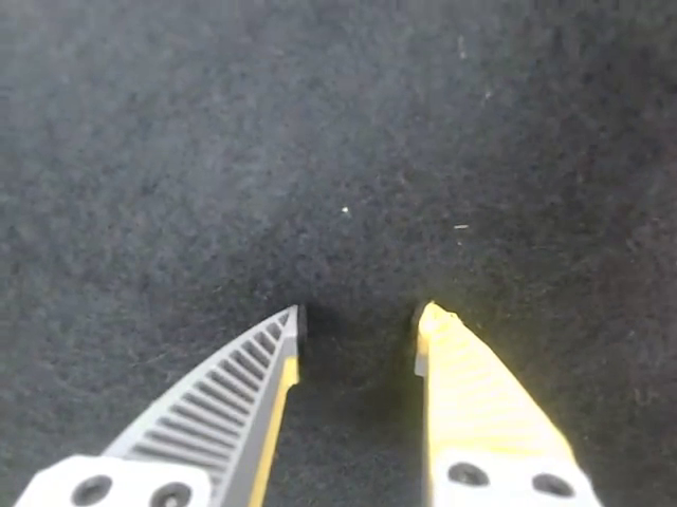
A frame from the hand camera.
Question: How far is the surface at [479, 236] from the surface at [21, 101] (centimeters)?
Answer: Looks like 10.5 cm.

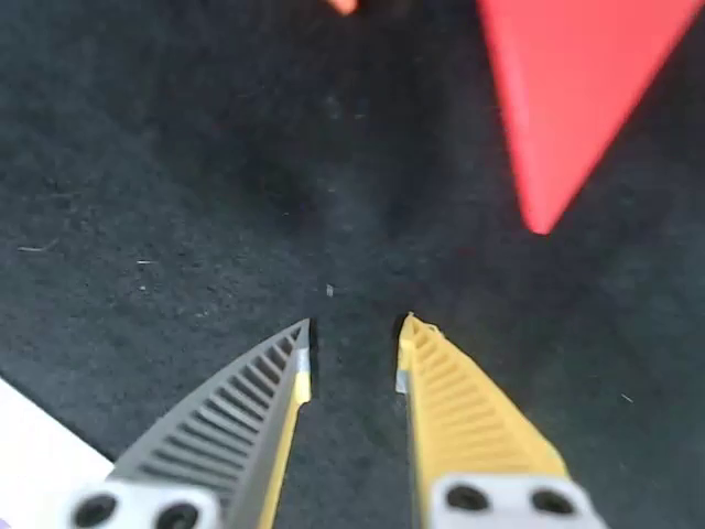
Question: How far is the surface at [467, 462] from the surface at [71, 23] (centimeters)?
Answer: Looks like 12.4 cm.

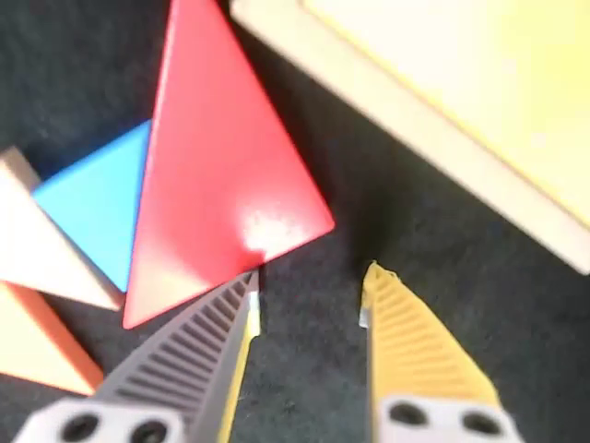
Question: How far is the surface at [134, 320] from the surface at [45, 259] (centimeters)?
Answer: Looks like 3.1 cm.

